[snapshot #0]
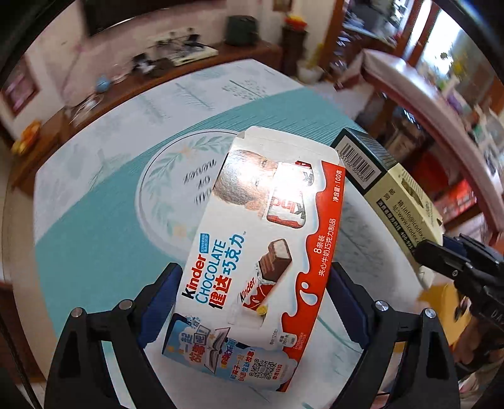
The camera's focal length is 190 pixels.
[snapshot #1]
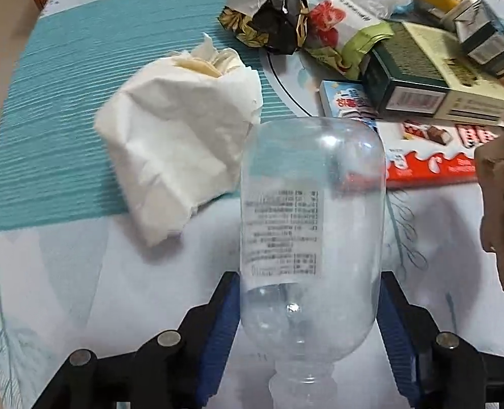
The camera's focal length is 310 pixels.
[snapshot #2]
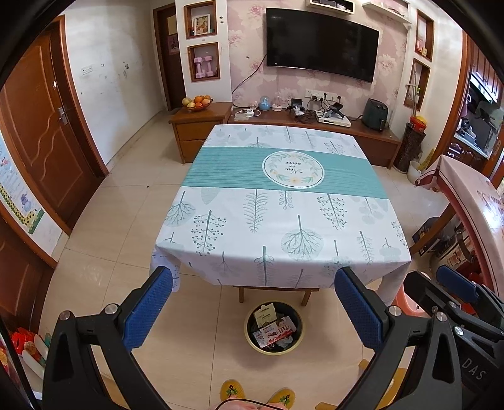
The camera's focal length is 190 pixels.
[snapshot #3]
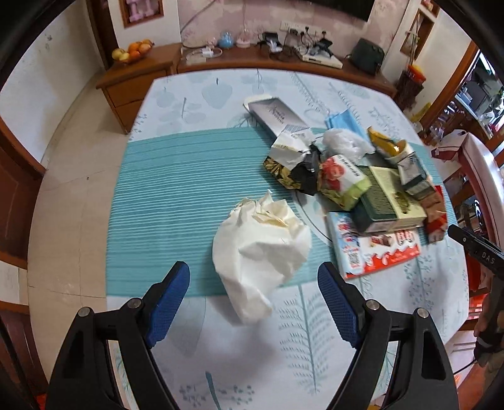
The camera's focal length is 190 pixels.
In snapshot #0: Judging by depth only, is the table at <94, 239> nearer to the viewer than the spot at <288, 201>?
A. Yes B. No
B. No
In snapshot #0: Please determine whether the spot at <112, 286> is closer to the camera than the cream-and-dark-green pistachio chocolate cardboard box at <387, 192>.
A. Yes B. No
B. No
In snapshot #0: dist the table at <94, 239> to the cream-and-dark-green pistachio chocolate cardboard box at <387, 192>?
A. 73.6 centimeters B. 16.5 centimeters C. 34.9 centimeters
C. 34.9 centimeters
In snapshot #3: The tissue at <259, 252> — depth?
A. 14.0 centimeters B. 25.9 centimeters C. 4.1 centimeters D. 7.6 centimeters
A. 14.0 centimeters
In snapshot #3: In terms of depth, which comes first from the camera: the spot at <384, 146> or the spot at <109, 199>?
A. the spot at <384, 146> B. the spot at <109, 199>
A. the spot at <384, 146>
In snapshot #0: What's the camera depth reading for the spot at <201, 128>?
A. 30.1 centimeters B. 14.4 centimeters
A. 30.1 centimeters
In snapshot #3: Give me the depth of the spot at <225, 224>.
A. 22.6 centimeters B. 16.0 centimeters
B. 16.0 centimeters
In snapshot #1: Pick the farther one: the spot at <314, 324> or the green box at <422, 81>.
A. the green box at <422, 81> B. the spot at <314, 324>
A. the green box at <422, 81>
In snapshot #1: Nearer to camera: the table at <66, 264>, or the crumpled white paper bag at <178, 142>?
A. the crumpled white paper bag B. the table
A. the crumpled white paper bag
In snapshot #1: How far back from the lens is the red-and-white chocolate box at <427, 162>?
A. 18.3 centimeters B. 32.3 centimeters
A. 18.3 centimeters
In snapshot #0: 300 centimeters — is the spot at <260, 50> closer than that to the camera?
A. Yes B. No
A. Yes
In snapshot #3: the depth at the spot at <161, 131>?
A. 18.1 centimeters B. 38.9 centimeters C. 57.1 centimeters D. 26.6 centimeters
D. 26.6 centimeters
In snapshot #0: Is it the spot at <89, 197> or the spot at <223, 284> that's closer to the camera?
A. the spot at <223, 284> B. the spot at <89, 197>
A. the spot at <223, 284>
